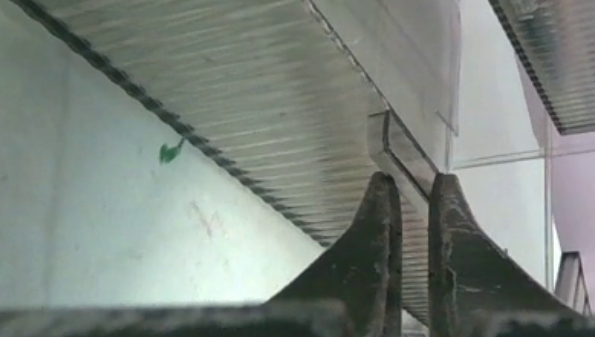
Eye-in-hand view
Question: Ranking the spot at (104, 206) and the spot at (496, 265) by distance from the camera, which comes out farther?
1: the spot at (496, 265) 2: the spot at (104, 206)
Answer: 2

Question: The spot at (500, 212) and the spot at (170, 126): which one is nearer to the camera?
1: the spot at (500, 212) 2: the spot at (170, 126)
Answer: 2

Question: the depth at the spot at (253, 270)?
1: 9 cm 2: 18 cm 3: 33 cm
Answer: 2

Question: Report the depth value at the spot at (158, 58).
1: 29 cm 2: 7 cm 3: 14 cm
Answer: 3

Question: Give the depth of the spot at (2, 58) relative to the camera.
1: 3 cm 2: 6 cm 3: 1 cm 4: 12 cm
Answer: 4

Question: What distance separates the spot at (158, 58) from the spot at (253, 270)?
1: 3 cm 2: 6 cm
Answer: 2

Question: The spot at (2, 58) and the spot at (170, 126): distance? A rough figure will do.
Answer: 4 cm.

